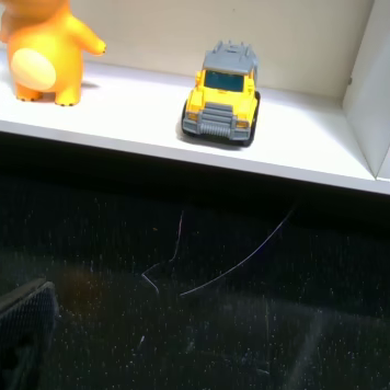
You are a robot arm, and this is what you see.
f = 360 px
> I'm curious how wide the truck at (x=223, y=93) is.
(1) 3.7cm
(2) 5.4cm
(2) 5.4cm
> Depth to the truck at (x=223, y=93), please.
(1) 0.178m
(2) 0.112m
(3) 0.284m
(3) 0.284m
